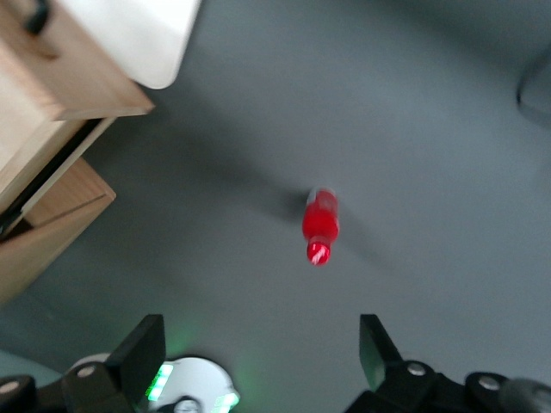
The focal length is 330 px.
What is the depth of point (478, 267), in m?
0.581
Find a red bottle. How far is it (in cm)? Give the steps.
Position in the image: (319, 225)
Edge pixels: (302, 227), (339, 227)
Apparent size = 339 − 302 = 37 px
Actual size ≈ 5.1 cm
Depth = focal length × actual size / apparent size = 330 × 5.1 / 37 = 45.5 cm
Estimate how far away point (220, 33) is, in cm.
49.9
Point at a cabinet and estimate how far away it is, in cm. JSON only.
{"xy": [52, 224], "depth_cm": 47.8}
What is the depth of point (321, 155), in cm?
54.5
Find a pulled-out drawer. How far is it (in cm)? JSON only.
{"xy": [69, 77], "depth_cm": 28.3}
